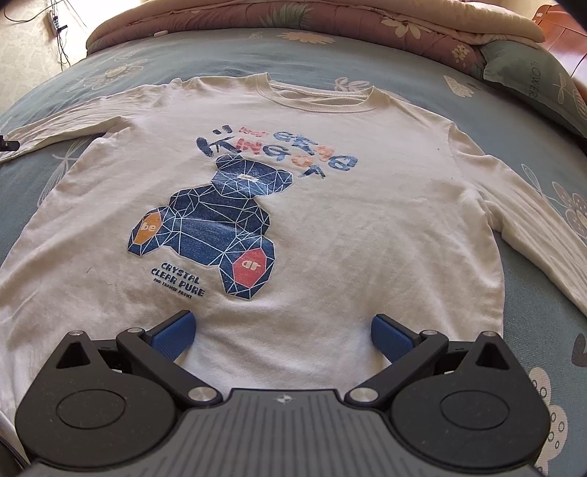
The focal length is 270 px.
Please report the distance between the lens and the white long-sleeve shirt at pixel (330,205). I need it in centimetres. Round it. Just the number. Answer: 19
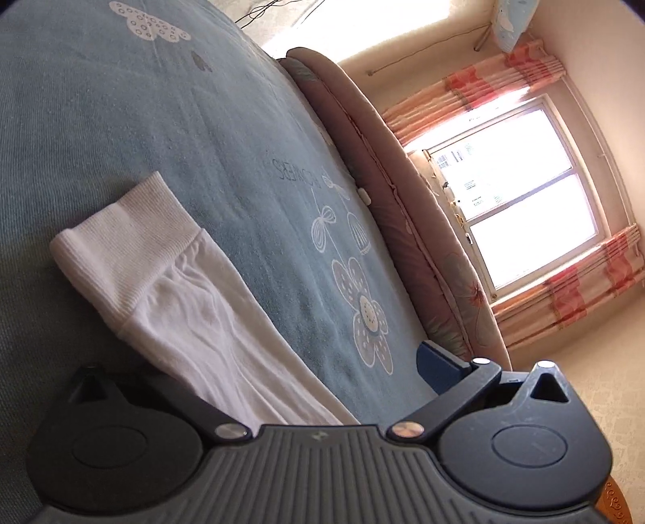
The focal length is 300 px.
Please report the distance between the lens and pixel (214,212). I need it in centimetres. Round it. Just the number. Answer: 20
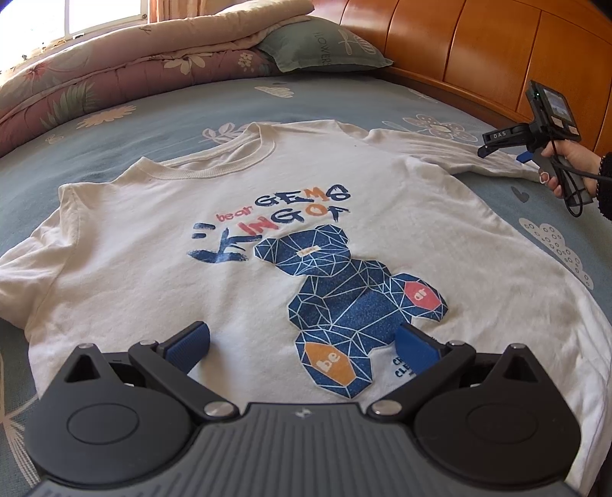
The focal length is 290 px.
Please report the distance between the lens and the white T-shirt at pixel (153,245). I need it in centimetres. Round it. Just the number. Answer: 19
